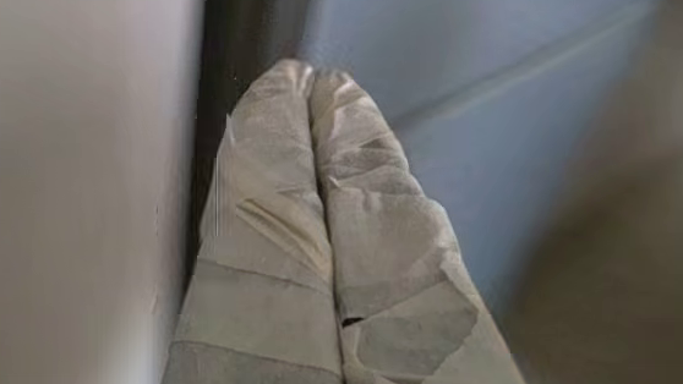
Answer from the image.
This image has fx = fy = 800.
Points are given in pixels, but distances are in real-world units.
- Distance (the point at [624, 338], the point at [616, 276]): 15 cm
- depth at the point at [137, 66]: 57 cm
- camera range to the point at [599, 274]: 173 cm
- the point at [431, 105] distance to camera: 74 cm
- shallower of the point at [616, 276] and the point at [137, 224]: the point at [137, 224]
